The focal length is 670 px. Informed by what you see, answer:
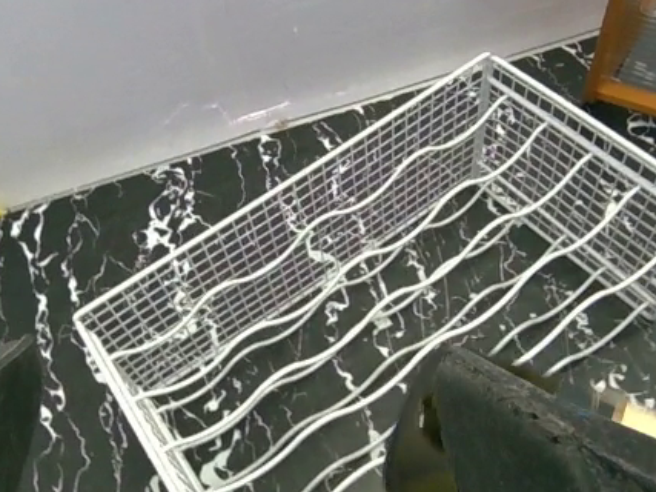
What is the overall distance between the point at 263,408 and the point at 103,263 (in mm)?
229

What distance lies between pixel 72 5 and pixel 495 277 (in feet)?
1.450

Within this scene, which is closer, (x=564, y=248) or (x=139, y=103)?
(x=564, y=248)

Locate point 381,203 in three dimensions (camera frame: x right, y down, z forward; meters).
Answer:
(0.049, -0.039, 0.642)

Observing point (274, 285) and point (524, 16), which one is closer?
point (274, 285)

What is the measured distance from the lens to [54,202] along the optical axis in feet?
2.281

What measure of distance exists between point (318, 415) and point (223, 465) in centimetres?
8.5

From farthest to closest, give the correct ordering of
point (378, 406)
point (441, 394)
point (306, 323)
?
1. point (306, 323)
2. point (378, 406)
3. point (441, 394)

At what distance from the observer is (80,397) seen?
55.9 centimetres

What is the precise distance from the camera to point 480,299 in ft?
1.886

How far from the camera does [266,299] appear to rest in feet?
1.934

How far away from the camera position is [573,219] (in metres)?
0.615

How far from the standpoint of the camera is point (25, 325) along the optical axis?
1.994ft

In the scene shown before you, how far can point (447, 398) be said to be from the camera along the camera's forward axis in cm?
13.1

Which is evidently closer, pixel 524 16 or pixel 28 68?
pixel 28 68

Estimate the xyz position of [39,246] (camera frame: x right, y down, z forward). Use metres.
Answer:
(-0.301, 0.001, 0.661)

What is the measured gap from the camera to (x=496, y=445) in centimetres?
10.6

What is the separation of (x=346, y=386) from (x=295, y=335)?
64 millimetres

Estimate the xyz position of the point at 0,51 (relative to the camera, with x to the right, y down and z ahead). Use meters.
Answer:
(-0.302, -0.180, 0.584)

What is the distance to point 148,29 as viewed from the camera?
0.616 meters

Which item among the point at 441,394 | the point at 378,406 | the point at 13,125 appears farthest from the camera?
the point at 13,125

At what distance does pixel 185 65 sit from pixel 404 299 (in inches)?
12.43

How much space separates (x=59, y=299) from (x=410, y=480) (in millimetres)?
473
